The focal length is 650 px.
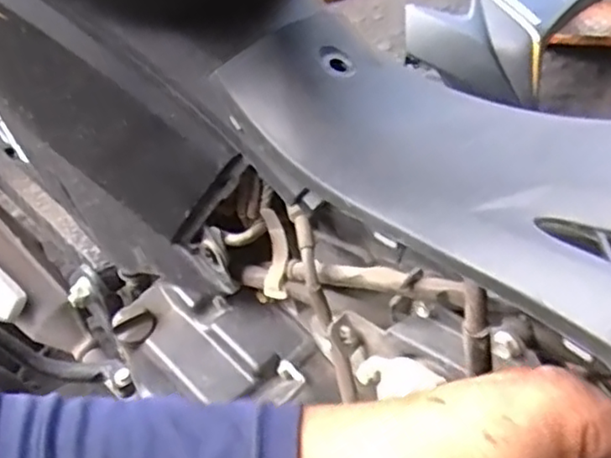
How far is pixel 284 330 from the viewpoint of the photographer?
45.8 centimetres

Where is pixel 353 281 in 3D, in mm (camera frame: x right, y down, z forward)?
(25, 28, 364)

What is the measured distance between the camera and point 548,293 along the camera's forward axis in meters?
0.24

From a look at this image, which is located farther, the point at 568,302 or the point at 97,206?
the point at 97,206

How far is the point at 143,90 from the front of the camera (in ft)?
1.20

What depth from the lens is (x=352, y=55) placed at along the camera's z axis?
35.6cm

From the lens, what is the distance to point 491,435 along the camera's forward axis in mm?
216

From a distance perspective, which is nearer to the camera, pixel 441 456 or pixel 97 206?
pixel 441 456

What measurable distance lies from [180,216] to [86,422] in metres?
0.18

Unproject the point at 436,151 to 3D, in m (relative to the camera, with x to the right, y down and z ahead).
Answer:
(0.059, -0.036, 0.308)

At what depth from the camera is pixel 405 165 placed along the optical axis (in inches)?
12.16

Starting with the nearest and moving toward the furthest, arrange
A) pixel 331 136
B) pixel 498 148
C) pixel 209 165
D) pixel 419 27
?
pixel 498 148 < pixel 331 136 < pixel 209 165 < pixel 419 27

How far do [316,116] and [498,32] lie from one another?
90.8 centimetres

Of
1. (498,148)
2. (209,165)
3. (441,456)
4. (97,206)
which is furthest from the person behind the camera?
(97,206)

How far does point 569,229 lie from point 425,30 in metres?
1.00

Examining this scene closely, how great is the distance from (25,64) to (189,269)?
0.17 meters

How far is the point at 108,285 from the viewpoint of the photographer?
0.55 m

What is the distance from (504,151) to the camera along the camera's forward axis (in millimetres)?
291

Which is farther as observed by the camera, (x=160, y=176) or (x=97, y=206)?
(x=97, y=206)

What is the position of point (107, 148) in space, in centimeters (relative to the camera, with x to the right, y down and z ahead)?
(-12.1, -4.9, 38.3)

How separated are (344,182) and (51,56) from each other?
188 mm

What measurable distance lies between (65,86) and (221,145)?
0.10 metres

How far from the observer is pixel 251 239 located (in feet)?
1.34
